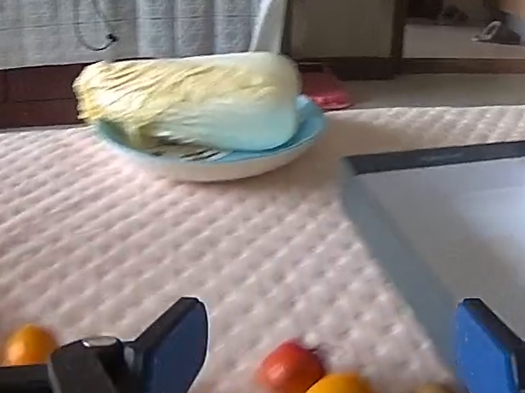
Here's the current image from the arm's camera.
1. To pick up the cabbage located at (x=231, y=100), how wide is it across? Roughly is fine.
7 cm.
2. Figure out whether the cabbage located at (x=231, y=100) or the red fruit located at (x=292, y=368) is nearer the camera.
The red fruit.
